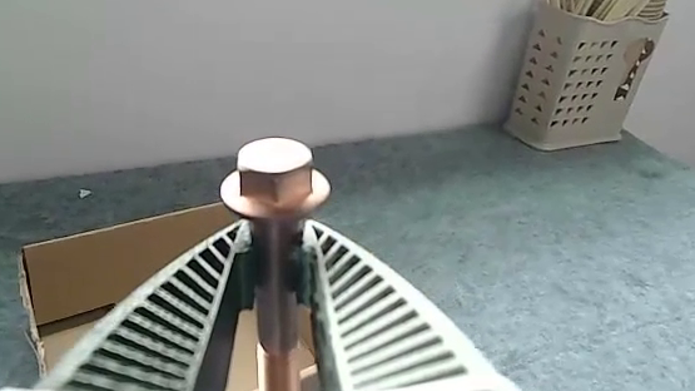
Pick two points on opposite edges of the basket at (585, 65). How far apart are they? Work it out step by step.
True span ≈ 13.6 cm
Edges: (524, 60), (636, 91)
Span in pixels = √((636 − 524)² + (91 − 60)²) = 116 px
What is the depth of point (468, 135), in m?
0.657
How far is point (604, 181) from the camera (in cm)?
60.0
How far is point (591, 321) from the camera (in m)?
0.415
